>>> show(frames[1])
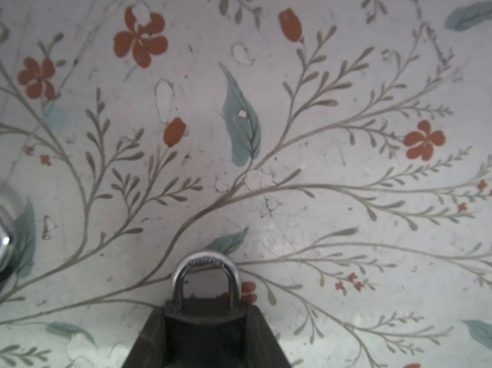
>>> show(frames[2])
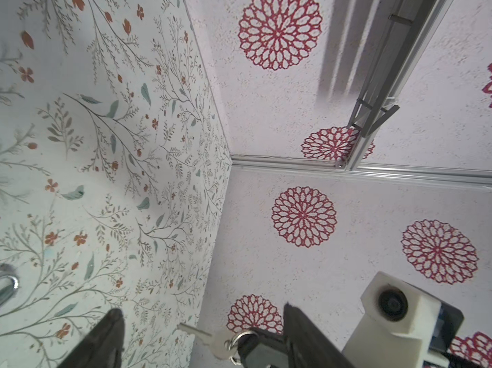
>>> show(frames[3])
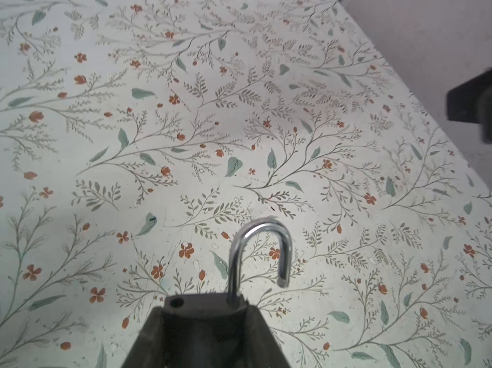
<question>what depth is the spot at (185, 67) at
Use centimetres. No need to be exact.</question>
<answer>35 cm, roughly.</answer>
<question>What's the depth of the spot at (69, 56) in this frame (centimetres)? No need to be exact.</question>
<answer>Roughly 29 cm from the viewpoint.</answer>
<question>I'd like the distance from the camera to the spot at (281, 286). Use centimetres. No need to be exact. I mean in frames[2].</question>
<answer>75 cm or so.</answer>
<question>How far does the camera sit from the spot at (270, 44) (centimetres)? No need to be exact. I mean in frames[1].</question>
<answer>The depth is 8 cm.</answer>
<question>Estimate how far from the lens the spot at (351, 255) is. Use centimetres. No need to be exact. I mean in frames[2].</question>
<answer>Estimated at 77 cm.</answer>
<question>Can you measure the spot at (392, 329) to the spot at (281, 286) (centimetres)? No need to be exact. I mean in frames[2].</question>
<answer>Close to 62 cm.</answer>
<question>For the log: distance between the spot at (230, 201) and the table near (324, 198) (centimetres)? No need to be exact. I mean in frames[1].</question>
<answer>Just about 4 cm.</answer>
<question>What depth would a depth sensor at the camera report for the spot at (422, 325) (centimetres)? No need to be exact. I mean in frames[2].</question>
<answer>16 cm, roughly.</answer>
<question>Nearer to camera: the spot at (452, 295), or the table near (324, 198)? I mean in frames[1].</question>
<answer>The nearer one is the table near (324, 198).</answer>
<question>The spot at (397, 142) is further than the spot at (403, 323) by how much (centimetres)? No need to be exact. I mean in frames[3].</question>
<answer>15 cm more distance.</answer>
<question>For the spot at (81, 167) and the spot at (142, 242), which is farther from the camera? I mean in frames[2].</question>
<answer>The spot at (142, 242) is further away.</answer>
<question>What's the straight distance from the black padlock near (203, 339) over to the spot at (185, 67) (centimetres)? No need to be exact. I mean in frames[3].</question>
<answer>That's roughly 36 cm.</answer>
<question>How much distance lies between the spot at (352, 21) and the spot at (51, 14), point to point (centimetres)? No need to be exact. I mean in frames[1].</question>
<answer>Estimated: 10 cm.</answer>
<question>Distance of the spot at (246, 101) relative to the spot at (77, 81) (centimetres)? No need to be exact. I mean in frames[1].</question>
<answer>Close to 6 cm.</answer>
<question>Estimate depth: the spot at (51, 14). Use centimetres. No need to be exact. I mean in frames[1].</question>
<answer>6 cm, roughly.</answer>
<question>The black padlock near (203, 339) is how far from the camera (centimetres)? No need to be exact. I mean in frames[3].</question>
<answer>About 8 cm.</answer>
